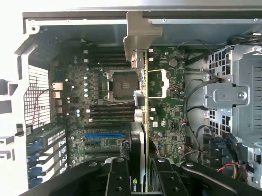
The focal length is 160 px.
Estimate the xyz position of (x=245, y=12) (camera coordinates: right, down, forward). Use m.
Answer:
(0.172, -0.131, 0.238)

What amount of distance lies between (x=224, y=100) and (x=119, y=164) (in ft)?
0.938

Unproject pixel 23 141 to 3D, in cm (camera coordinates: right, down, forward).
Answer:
(-15.5, 6.1, 23.2)

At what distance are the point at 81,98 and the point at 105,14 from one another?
0.680ft

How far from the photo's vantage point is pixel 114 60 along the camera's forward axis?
1.239ft

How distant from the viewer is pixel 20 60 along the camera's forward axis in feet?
0.796

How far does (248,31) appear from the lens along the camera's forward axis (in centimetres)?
29.9

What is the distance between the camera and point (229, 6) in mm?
238

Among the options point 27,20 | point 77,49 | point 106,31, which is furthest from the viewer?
point 77,49

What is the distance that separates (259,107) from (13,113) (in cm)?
42.8

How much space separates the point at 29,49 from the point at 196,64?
35.9 centimetres

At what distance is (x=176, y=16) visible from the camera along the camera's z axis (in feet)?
0.761

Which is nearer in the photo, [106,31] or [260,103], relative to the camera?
[106,31]

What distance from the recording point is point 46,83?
0.332m

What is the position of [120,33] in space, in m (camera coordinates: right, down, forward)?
(-0.019, -0.124, 0.298)

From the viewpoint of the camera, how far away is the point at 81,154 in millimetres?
386

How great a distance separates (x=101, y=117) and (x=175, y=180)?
1.028 ft

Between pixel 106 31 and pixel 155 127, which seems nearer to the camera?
pixel 106 31

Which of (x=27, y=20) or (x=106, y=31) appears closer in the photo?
(x=27, y=20)

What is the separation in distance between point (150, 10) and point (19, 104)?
23.3 cm

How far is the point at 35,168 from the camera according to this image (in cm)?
26.6

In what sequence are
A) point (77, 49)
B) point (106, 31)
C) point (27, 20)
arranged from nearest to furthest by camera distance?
1. point (27, 20)
2. point (106, 31)
3. point (77, 49)

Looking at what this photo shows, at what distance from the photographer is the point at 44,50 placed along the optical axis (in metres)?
0.279
